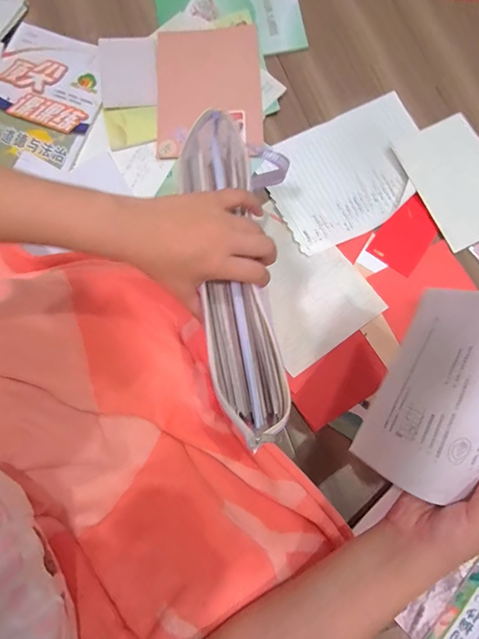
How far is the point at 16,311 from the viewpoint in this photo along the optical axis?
0.379 metres

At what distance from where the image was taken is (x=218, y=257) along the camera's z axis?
283 millimetres

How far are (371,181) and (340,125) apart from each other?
0.383 ft

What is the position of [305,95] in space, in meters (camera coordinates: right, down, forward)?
(0.117, -0.394, 0.595)

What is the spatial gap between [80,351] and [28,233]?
0.143m

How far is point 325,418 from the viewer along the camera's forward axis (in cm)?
50.9

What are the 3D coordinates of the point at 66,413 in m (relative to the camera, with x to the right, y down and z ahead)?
(-0.175, 0.095, 0.341)

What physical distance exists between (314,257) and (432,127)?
1.038 feet

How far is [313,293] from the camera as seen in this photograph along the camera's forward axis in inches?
20.61

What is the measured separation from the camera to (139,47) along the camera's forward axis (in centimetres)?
58.7

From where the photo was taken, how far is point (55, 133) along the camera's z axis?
57.3cm

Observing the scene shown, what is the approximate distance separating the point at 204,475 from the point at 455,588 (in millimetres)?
378

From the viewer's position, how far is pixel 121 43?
0.596 m

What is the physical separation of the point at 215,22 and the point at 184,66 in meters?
0.093

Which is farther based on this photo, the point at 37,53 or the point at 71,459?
the point at 37,53

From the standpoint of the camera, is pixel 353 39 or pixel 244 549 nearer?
pixel 244 549

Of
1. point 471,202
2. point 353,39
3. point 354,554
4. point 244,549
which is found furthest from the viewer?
point 353,39

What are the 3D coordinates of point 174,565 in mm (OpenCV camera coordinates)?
(-67, 251, 344)

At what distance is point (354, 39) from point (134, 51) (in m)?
0.392

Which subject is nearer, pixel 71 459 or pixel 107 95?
pixel 71 459

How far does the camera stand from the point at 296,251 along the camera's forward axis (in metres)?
0.535

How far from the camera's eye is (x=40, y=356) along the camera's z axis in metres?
0.353

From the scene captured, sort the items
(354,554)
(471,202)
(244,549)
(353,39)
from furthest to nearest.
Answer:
1. (353,39)
2. (471,202)
3. (244,549)
4. (354,554)
